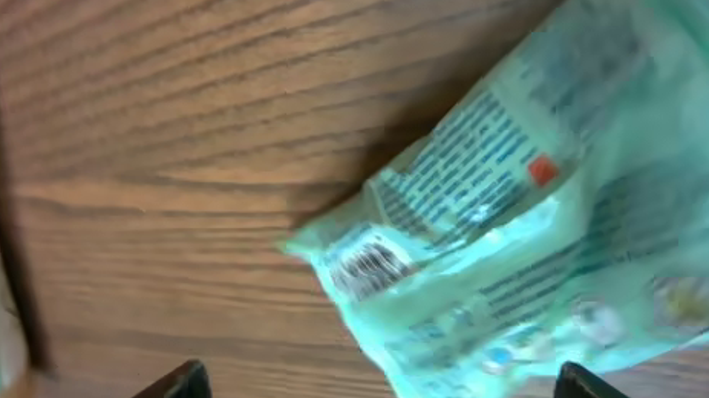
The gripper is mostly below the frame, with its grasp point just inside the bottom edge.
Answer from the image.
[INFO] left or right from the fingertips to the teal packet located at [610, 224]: right
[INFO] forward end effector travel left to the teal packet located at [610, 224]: 3.5 centimetres
